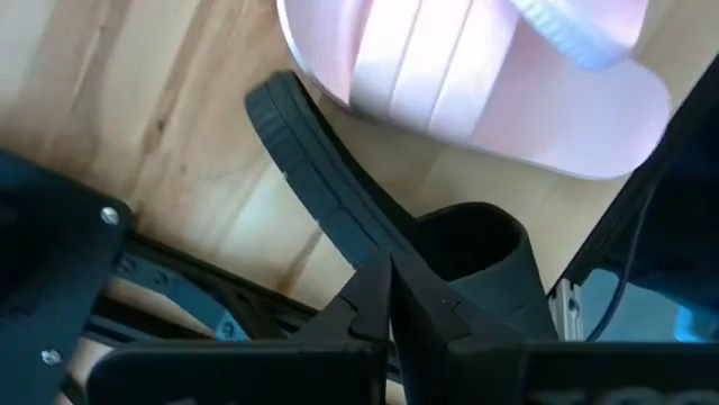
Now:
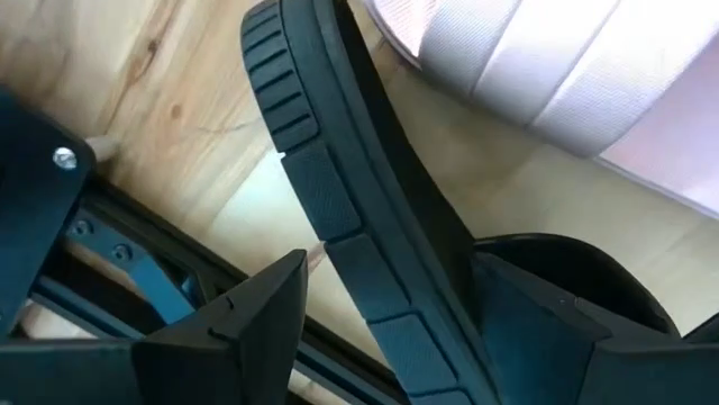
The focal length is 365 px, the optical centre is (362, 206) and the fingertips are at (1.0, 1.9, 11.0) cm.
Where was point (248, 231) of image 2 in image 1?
[250, 246]
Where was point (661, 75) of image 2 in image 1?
[481, 88]
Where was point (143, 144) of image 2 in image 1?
[160, 197]
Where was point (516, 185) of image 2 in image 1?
[434, 176]
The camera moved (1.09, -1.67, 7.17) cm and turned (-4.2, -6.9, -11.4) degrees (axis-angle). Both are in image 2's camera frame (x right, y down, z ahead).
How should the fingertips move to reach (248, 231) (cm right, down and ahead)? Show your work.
In image 1: (250, 246)
Lens distortion: small
Corrected for the turn = (250, 246) rotated by (4.2, 6.9, 11.4) degrees = (294, 201)
Parallax in x = 294 - 248 = 46 px
Pixels from centre = 294 - 362 = -68 px
Depth = (focal length * move right - pixels from centre * move ahead) / parallax = (365 * 1.09 - (-68) * 7.17) / 46 = (397.85 - (-487.56)) / 46 = 885.41 / 46 = 19.2 cm
Right of the camera = (x - centre x) * depth / focal length = (248 - 362) * 19.2 / 365 = -6.0 cm
Down from the camera = (y - centre y) * depth / focal length = (231 - 206) * 19.2 / 365 = 1.3 cm
From the fingertips = (right, down, depth) - fingertips = (-6.0, 1.3, 19.2) - (1.0, 1.9, 11.0) = (-7.0, -0.6, 8.2) cm
Between the fingers? no
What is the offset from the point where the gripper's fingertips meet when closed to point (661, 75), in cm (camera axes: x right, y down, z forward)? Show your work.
In image 1: (481, 88)
Lens distortion: small
Corrected for the turn = (481, 88) rotated by (4.2, 6.9, 11.4) degrees = (561, 83)
Parallax in x = 561 - 661 = -100 px
Pixels from centre = 561 - 362 = 199 px
Depth = (focal length * move right - pixels from centre * move ahead) / parallax = (365 * 1.09 - 199 * 7.17) / (-100) = (397.85 - 1426.83) / (-100) = -1028.98 / (-100) = 10.3 cm
Right of the camera: about 8.6 cm
Down from the camera: about -3.7 cm
From the fingertips = (right, down, depth) - fingertips = (8.6, -3.7, 10.3) - (1.0, 1.9, 11.0) = (7.6, -5.6, -0.7) cm
Between the fingers? no
